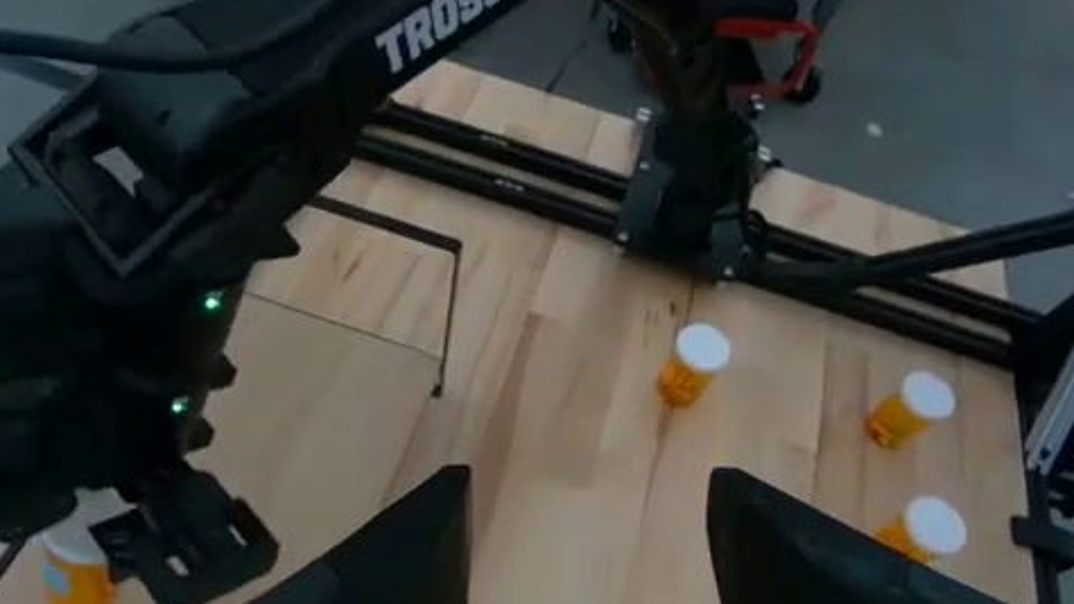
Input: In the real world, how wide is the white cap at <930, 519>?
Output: 1.7 inches
